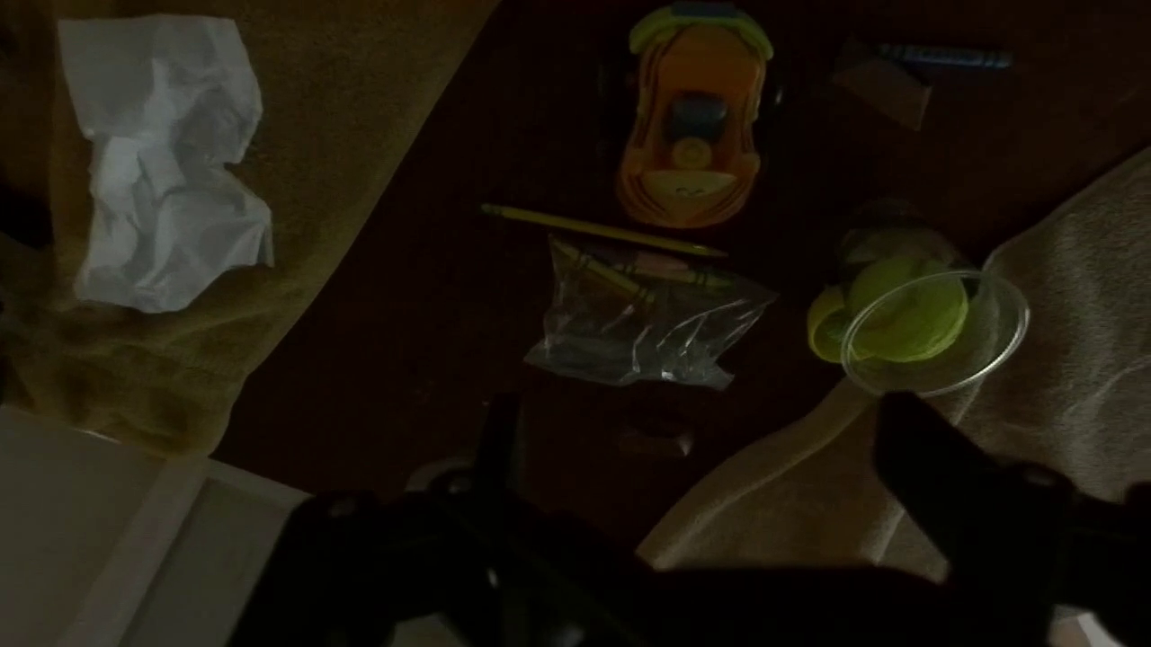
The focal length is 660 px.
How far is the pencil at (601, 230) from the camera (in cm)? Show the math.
True span ≈ 16.9 cm
Edges: (481, 206), (727, 256)
Span in pixels = sqrt((727 - 481)^2 + (256 - 206)^2) = 251 px
Distance = focal length * true span / span in pixels = 660 * 16.9 / 251 = 44.4 cm
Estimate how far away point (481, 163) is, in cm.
41.8
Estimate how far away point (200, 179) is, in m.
0.40
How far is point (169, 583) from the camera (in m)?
1.81
